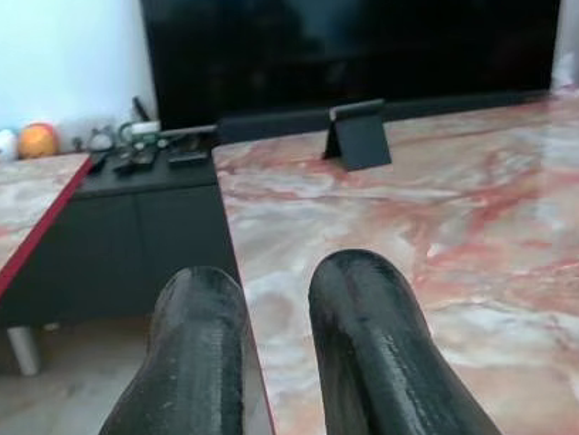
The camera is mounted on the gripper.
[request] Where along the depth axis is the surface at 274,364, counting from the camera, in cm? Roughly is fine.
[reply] It's 35 centimetres away.
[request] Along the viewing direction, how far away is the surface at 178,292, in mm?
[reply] It's about 95 millimetres away.
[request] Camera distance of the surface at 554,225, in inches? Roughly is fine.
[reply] It's about 20 inches away.
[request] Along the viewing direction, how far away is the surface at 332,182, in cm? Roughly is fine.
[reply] Maybe 67 centimetres.
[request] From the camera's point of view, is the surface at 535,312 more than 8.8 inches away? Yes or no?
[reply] Yes.
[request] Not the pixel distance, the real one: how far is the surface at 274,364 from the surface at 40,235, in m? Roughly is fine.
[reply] They're about 0.40 metres apart.
